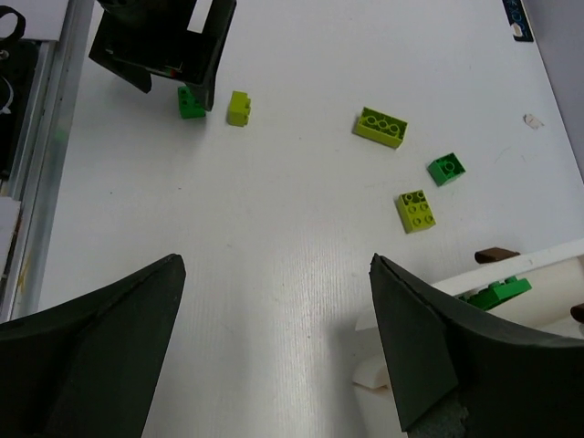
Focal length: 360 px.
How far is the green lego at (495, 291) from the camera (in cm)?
26.2
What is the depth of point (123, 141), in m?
0.45
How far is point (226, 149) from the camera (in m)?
0.47
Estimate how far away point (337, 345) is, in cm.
39.8
